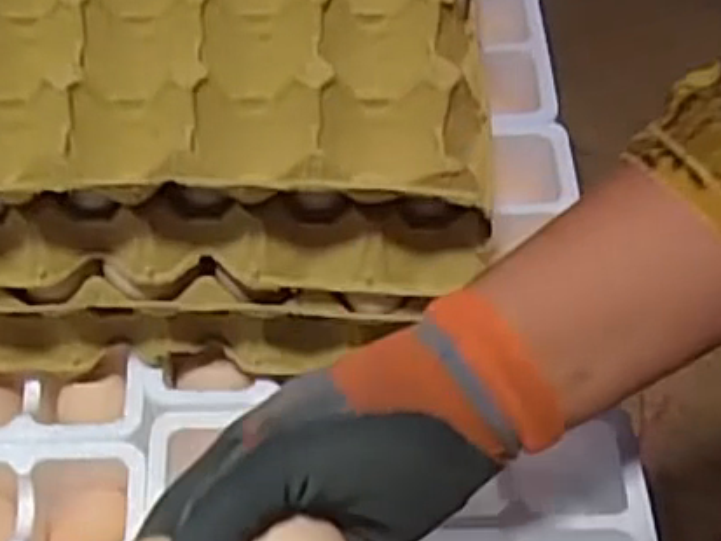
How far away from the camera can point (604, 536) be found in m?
0.50

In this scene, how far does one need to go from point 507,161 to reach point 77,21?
0.959 ft

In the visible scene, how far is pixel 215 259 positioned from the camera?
454 millimetres

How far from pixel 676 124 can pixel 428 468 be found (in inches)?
5.71

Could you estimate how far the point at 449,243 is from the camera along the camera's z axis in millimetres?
446

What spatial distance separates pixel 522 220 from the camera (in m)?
0.60

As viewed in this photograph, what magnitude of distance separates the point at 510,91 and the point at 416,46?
25.7cm

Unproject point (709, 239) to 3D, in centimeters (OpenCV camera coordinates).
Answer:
(11.2, -0.8, 35.1)

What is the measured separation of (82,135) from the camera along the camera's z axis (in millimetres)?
412

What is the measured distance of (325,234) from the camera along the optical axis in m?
0.45

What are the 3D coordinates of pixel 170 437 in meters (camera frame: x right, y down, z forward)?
(-0.098, 0.086, 0.508)

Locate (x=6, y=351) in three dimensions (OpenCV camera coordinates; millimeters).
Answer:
(-188, 43, 516)

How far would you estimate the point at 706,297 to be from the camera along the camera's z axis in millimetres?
356

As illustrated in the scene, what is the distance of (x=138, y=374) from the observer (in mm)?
527

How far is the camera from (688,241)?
0.35 meters

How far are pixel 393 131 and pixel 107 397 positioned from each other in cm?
23.3
